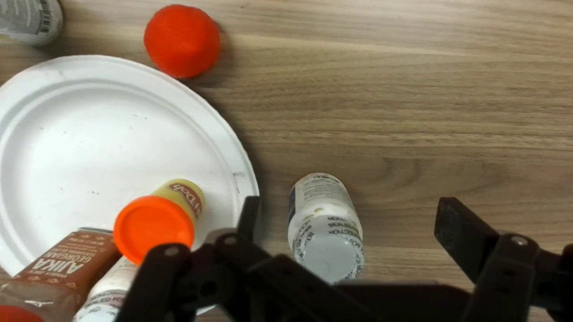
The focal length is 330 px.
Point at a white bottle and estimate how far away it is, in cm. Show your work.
Location: (323, 198)
Opposite edges: (287, 231), (361, 224)
Size in the image = √((361 − 287)² + (231 − 224)²) = 74 px
True size ≈ 4.4 cm
Depth = focal length × true size ÷ size in the image = 330 × 4.4 ÷ 74 = 19.6 cm
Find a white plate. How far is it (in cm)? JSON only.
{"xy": [112, 134], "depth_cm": 24.8}
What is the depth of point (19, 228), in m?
0.265
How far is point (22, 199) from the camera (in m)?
0.260
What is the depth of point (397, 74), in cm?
23.2
